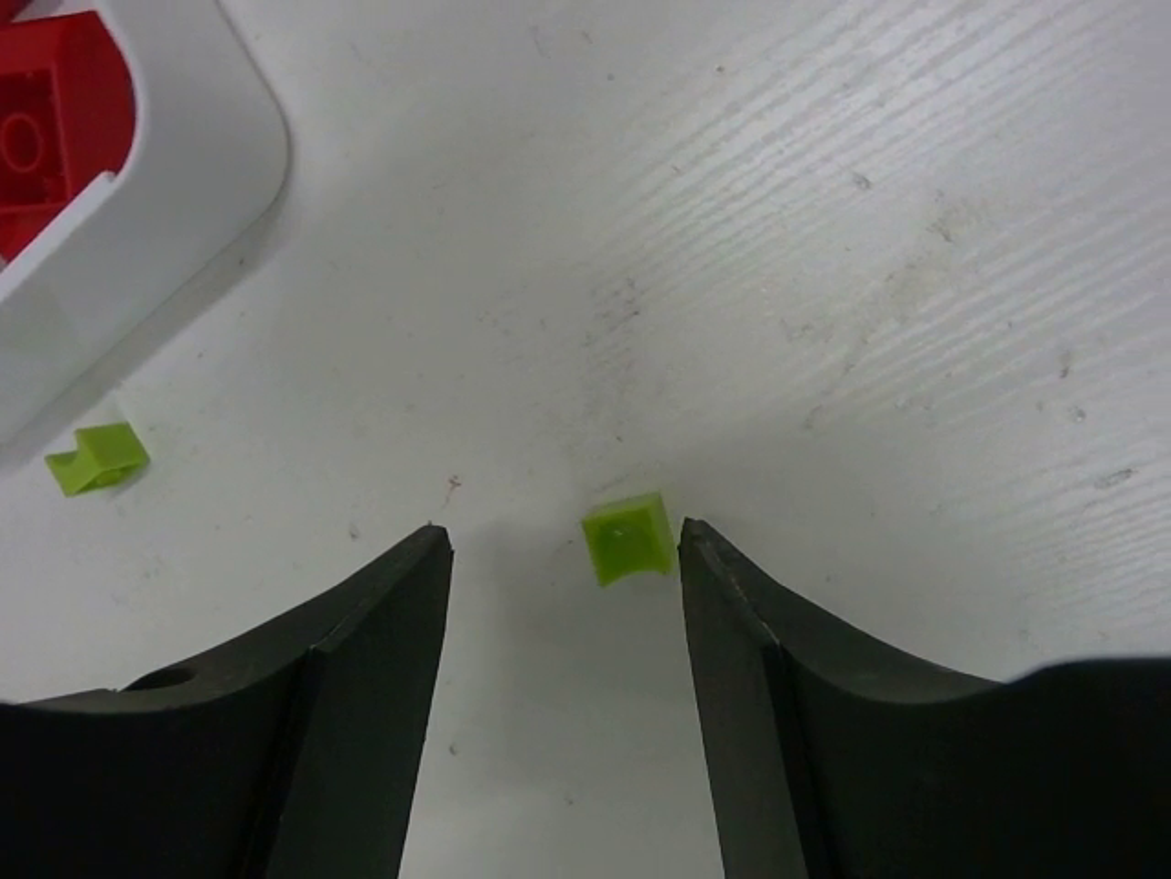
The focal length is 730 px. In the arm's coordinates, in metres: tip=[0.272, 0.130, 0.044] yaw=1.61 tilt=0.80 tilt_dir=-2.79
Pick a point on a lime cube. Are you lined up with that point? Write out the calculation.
Lime cube: pixel (630, 539)
Spot straight below the gripper: (593, 517)
Offset right in the picture ≈ 0.009 m
Offset up in the picture ≈ -0.005 m
Picture right, in the arm's axes = (cos(yaw), sin(yaw)) = (cos(1.61), sin(1.61)) = (-0.039, 0.999)
Picture up, in the arm's axes = (-sin(yaw), cos(yaw)) = (-0.999, -0.039)
Move = offset right × picture right + offset up × picture up = 0.009 × (-0.039, 0.999) + (-0.005) × (-0.999, -0.039) = (0.005, 0.009) m
Goal = tip + move = (0.272, 0.130) + (0.005, 0.009) = (0.277, 0.139) m
Length of the move = √(0.005² + 0.009²) = 0.010 m
Lined up (within 0.02 m)? 0.010 < 0.02, so yes
